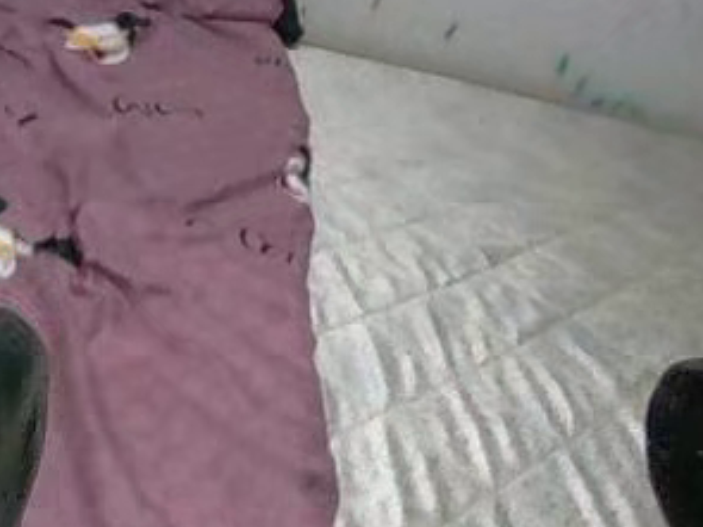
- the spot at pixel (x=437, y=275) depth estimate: 89.6 centimeters
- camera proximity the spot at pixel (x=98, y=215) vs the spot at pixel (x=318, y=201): the spot at pixel (x=98, y=215)
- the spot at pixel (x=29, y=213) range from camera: 75.5 centimeters
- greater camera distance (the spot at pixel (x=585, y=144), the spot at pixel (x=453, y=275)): the spot at pixel (x=585, y=144)
